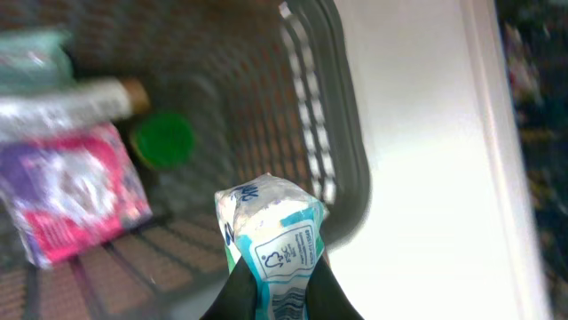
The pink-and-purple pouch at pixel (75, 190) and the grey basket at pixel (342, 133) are 0.31 m apart.
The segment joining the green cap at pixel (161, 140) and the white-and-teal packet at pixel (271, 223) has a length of 0.33 m.
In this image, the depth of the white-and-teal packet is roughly 0.07 m.
